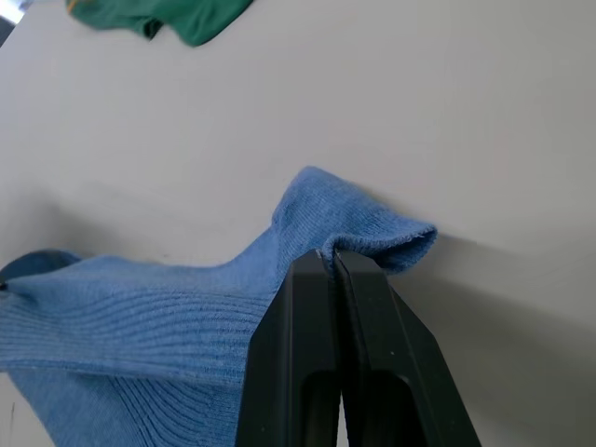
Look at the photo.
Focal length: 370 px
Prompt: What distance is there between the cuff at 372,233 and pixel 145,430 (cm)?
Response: 10.4 centimetres

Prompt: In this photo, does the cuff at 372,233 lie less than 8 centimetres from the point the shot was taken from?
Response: no

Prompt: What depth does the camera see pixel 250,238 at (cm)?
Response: 16.8 centimetres

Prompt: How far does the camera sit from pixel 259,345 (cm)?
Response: 6.5 centimetres

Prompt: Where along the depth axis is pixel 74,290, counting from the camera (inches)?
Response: 6.4 inches

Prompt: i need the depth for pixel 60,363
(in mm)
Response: 144 millimetres

